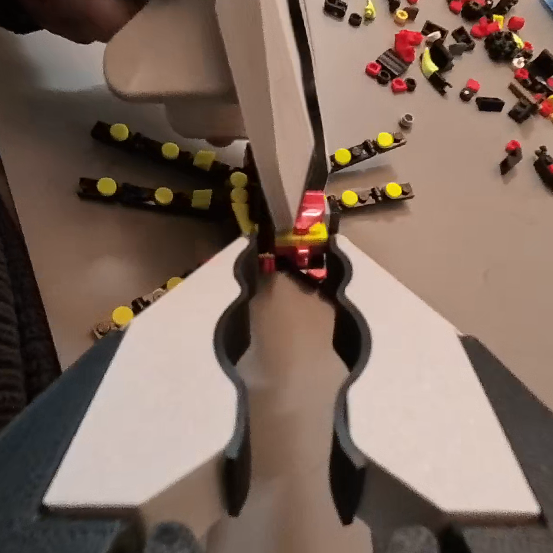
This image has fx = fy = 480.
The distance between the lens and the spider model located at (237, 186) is 0.21 metres.
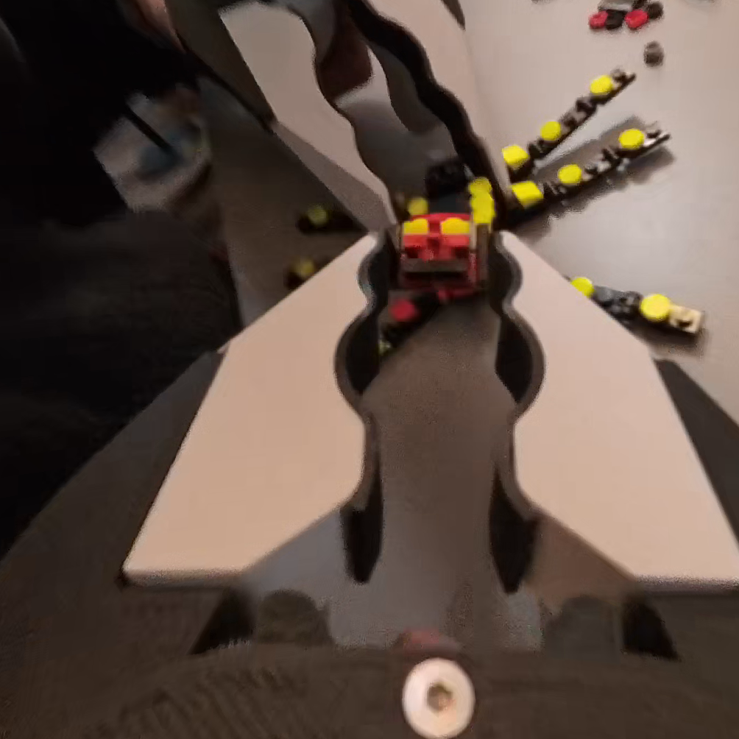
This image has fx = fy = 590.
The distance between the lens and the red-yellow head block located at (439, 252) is 0.14 metres.
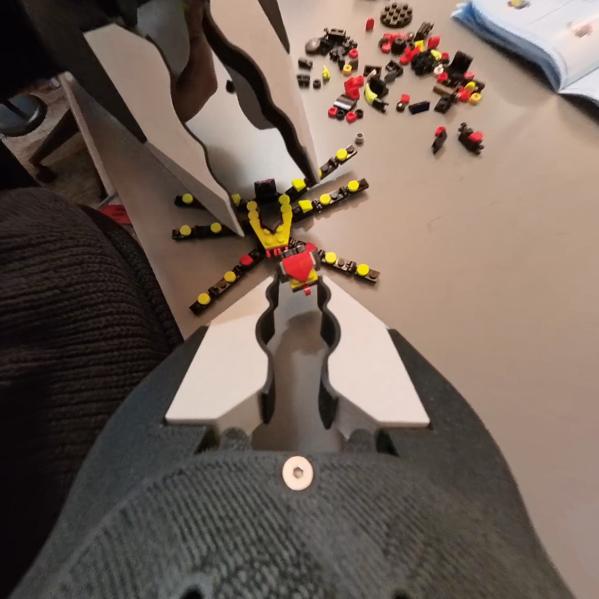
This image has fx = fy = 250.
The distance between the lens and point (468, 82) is 0.22 metres.
